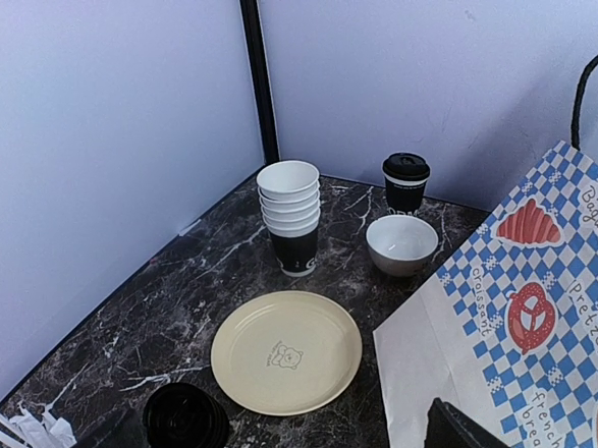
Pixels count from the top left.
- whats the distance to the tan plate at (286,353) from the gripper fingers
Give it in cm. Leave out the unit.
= 37.8
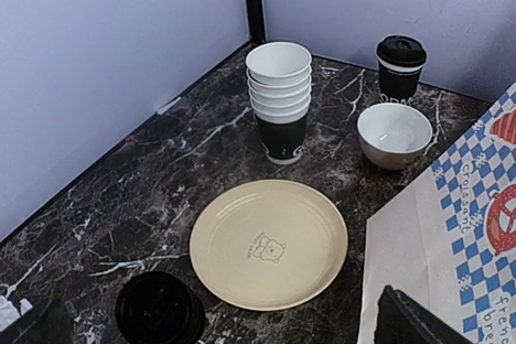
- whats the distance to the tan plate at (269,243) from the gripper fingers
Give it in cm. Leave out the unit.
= 39.9
